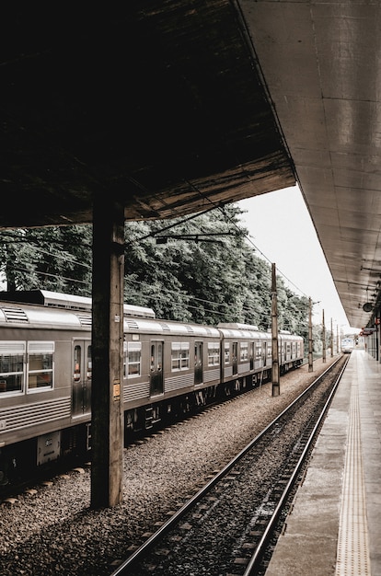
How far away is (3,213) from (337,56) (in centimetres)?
724

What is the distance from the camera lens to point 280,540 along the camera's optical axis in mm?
6262

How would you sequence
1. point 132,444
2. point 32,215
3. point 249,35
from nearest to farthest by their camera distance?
point 249,35
point 32,215
point 132,444

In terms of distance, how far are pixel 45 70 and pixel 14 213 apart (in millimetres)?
5212

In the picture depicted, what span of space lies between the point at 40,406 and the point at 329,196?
6.68 meters

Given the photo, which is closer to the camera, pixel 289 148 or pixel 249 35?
pixel 249 35

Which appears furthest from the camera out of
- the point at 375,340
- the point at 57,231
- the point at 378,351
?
the point at 375,340

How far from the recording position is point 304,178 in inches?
394

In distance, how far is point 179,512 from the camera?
24.3ft

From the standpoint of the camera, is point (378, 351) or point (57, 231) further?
point (378, 351)

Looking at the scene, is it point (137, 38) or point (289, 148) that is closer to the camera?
point (137, 38)

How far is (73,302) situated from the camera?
11250 millimetres

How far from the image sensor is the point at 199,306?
35031 mm

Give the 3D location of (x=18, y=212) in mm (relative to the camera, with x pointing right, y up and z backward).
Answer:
(-3166, 1401, -10375)

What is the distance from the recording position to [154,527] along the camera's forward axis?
6.97 m

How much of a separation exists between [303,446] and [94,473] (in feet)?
19.2

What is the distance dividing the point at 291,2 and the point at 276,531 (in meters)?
5.86

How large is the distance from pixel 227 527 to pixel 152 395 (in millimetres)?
7320

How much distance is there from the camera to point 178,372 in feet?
53.8

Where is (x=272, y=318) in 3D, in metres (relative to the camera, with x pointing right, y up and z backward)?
(3.59, -1.34, -24.50)

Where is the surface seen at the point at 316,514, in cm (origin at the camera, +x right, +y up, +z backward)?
(160, -289, -717)

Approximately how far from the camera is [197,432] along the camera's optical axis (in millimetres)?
14570

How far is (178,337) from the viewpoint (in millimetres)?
16562
